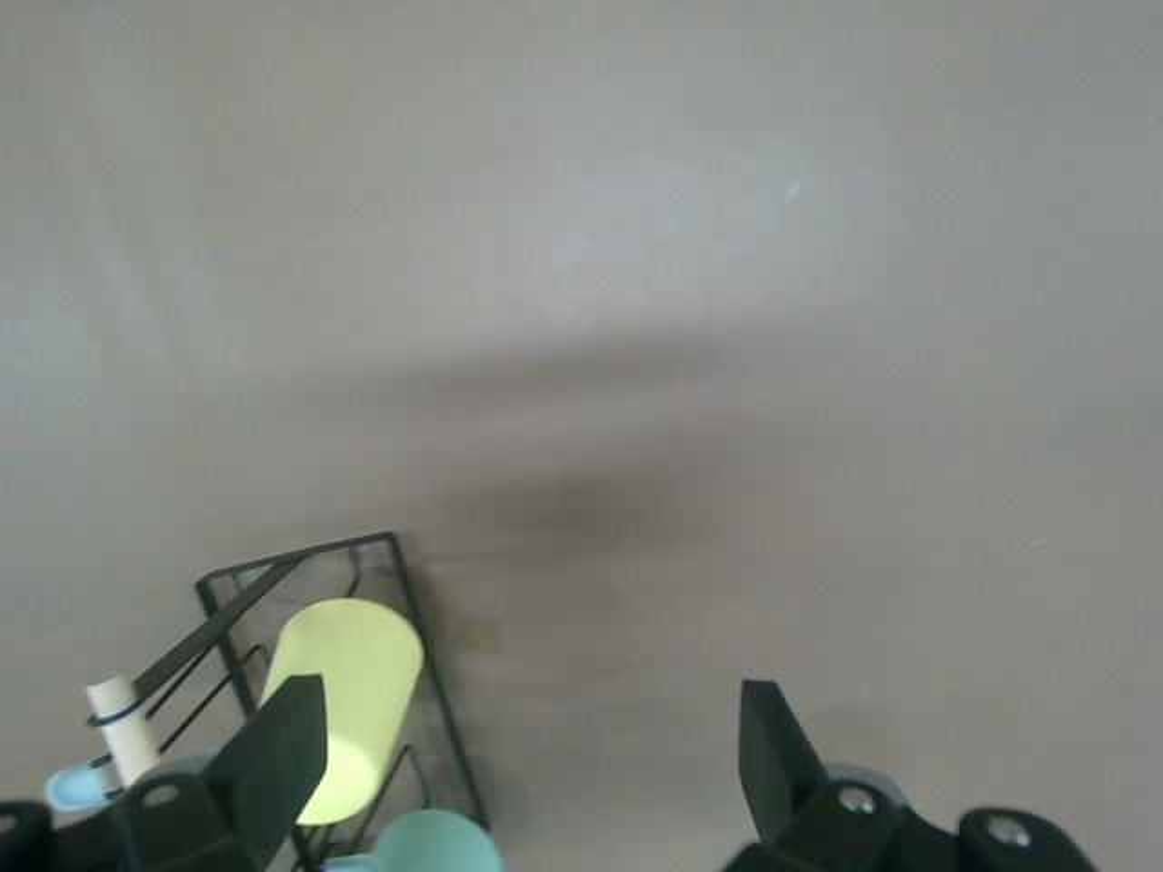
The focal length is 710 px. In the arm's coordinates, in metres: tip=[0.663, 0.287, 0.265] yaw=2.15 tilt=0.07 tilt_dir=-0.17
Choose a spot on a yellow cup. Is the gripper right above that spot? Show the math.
Yellow cup: at (346, 711)
Spot straight below the gripper: (585, 463)
Error right in the image ≈ -0.099 m
Error up in the image ≈ -0.080 m
Image right, in the arm's axes = (cos(yaw), sin(yaw)) = (cos(2.15), sin(2.15)) = (-0.547, 0.837)
Image up, in the arm's axes = (-sin(yaw), cos(yaw)) = (-0.837, -0.547)
Move = error right × image right + error up × image up = -0.099 × (-0.547, 0.837) + (-0.080) × (-0.837, -0.547) = (0.121, -0.039) m
Goal = tip + move = (0.663, 0.287) + (0.121, -0.039) = (0.784, 0.248) m
Length of the move = √(0.121² + (-0.039)²) = 0.127 m
Lined up (within 0.02 m)? 0.127 ≥ 0.02, so no
